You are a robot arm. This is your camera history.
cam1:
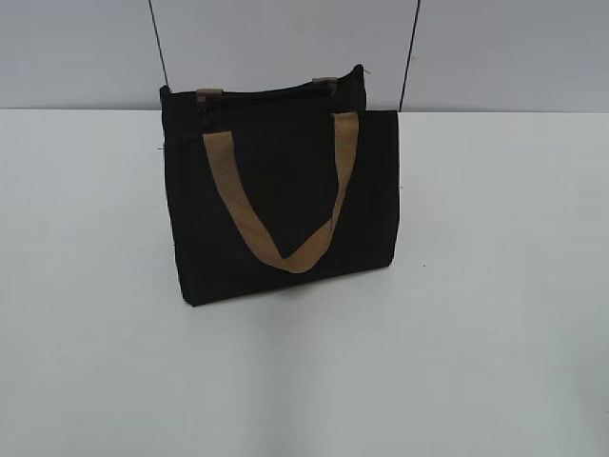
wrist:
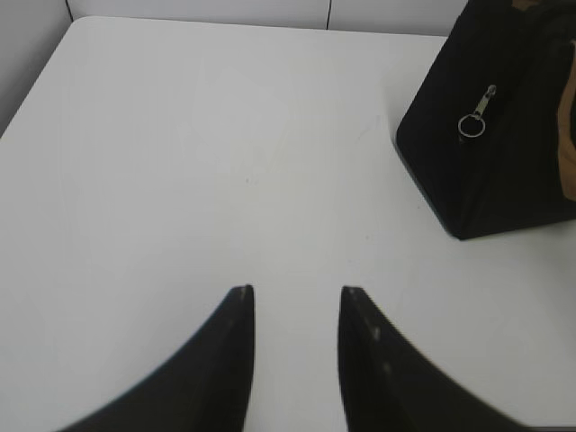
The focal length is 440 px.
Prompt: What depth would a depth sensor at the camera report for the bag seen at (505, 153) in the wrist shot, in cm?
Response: 35.2 cm

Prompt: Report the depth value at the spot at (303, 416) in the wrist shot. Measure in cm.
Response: 30.9 cm

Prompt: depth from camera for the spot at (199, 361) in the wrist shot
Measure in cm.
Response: 8.1 cm

